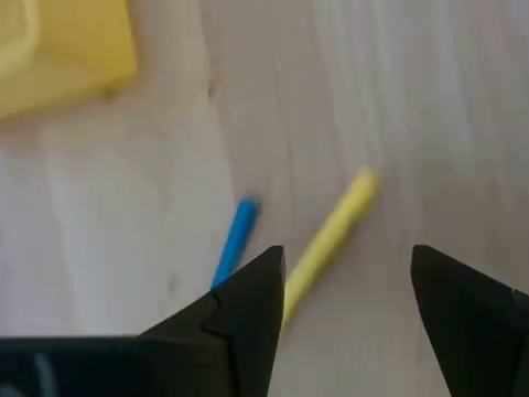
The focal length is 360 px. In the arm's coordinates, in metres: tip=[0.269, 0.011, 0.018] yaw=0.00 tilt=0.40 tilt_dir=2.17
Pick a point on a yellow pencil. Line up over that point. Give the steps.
Yellow pencil: at (354, 203)
Where the gripper would land: (363, 247)
Error right in the image ≈ -0.004 m
Error up in the image ≈ 0.017 m
Image right, in the arm's axes = (cos(yaw), sin(yaw)) = (cos(0.00), sin(0.00)) = (1.000, 0.000)
Image up, in the arm's axes = (-sin(yaw), cos(yaw)) = (0.000, 1.000)
Move = error right × image right + error up × image up = -0.004 × (1.000, 0.000) + 0.017 × (0.000, 1.000) = (-0.004, 0.017) m
Target = tip + move = (0.269, 0.011) + (-0.004, 0.017) = (0.265, 0.028) m
Length of the move = √((-0.004)² + 0.017²) = 0.017 m
Lined up before the move (within 0.02 m)? 0.017 < 0.02, so yes
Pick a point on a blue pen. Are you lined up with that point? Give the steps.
Blue pen: at (248, 205)
Where the gripper would land: (363, 247)
Error right in the image ≈ -0.048 m
Error up in the image ≈ 0.016 m
Image right, in the arm's axes = (cos(yaw), sin(yaw)) = (cos(0.00), sin(0.00)) = (1.000, 0.000)
Image up, in the arm's axes = (-sin(yaw), cos(yaw)) = (0.000, 1.000)
Move = error right × image right + error up × image up = -0.048 × (1.000, 0.000) + 0.016 × (0.000, 1.000) = (-0.048, 0.016) m
Target = tip + move = (0.269, 0.011) + (-0.048, 0.016) = (0.221, 0.027) m
Length of the move = √((-0.048)² + 0.016²) = 0.051 m
Lined up (within 0.02 m)? 0.051 ≥ 0.02, so no
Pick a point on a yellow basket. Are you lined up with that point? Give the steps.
Yellow basket: at (50, 51)
Where the gripper would land: (363, 247)
Error right in the image ≈ -0.098 m
Error up in the image ≈ 0.068 m
Image right, in the arm's axes = (cos(yaw), sin(yaw)) = (cos(0.00), sin(0.00)) = (1.000, 0.000)
Image up, in the arm's axes = (-sin(yaw), cos(yaw)) = (0.000, 1.000)
Move = error right × image right + error up × image up = -0.098 × (1.000, 0.000) + 0.068 × (0.000, 1.000) = (-0.098, 0.068) m
Target = tip + move = (0.269, 0.011) + (-0.098, 0.068) = (0.171, 0.079) m
Length of the move = √((-0.098)² + 0.068²) = 0.119 m
Lined up (within 0.02 m)? 0.119 ≥ 0.02, so no
